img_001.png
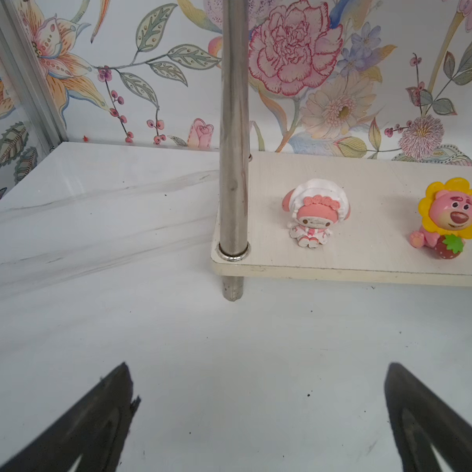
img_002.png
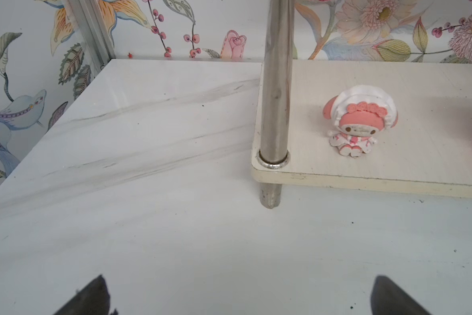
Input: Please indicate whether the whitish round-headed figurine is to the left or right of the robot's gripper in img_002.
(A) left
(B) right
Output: B
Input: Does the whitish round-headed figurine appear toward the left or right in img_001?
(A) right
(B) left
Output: A
